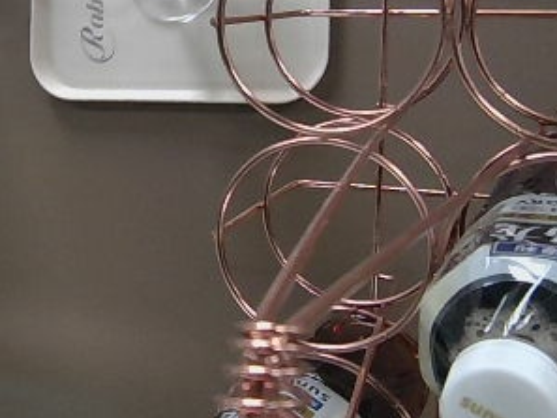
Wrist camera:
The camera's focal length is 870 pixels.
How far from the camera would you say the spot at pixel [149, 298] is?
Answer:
62.4 centimeters.
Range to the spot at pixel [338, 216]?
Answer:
59.0 centimeters.
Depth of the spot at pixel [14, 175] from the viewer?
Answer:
64.3 centimeters.
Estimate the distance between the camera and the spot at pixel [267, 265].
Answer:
60.3 centimeters.
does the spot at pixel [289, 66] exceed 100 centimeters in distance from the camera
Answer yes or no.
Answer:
No.
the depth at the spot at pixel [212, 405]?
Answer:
61.8 centimeters.
